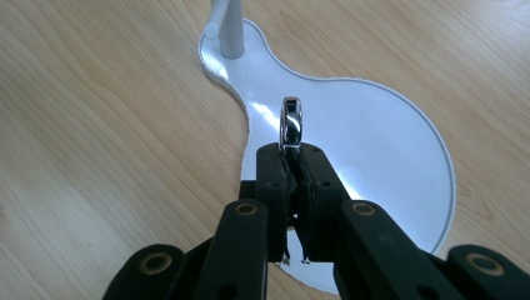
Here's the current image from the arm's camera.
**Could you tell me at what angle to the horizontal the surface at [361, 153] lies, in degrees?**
2

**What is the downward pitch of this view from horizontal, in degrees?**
80

